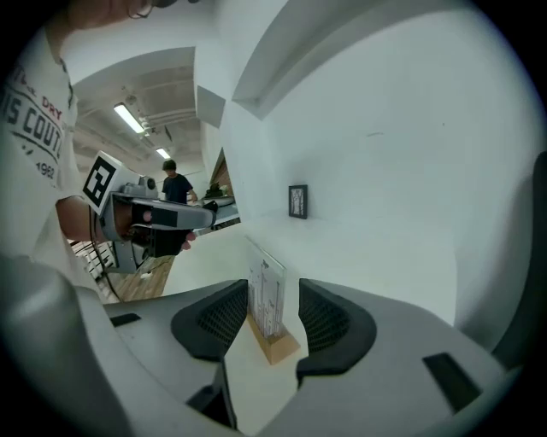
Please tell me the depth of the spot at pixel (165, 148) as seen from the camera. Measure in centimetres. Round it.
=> 320cm
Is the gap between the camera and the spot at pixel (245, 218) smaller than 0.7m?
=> Nope
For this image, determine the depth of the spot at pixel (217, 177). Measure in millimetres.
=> 2971mm
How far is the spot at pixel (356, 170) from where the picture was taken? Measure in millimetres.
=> 334mm
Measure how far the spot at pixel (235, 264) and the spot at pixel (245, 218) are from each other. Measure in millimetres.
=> 556mm
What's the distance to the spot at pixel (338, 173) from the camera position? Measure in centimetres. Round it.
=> 40cm
